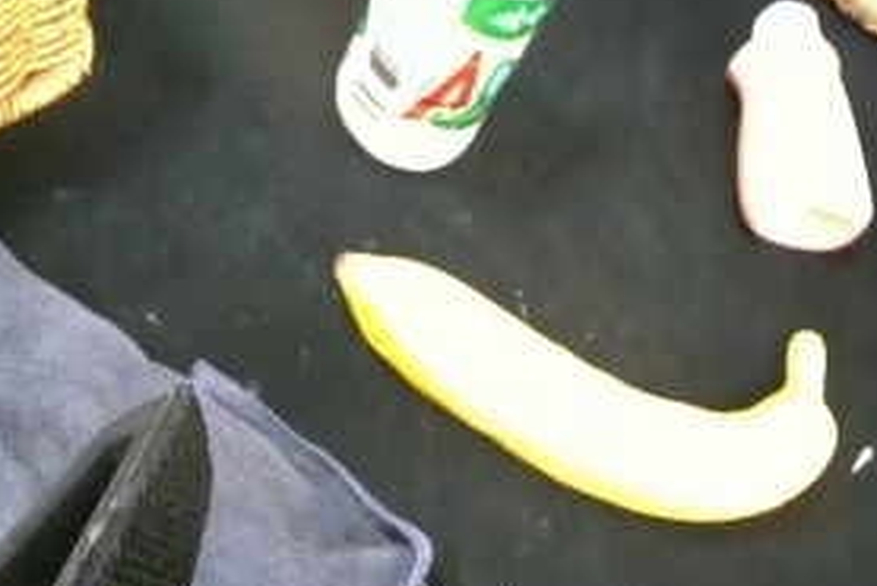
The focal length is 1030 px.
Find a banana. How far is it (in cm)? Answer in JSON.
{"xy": [688, 464], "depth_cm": 32.2}
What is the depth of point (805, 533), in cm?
36.6
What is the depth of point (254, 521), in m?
0.246
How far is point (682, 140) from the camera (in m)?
0.423
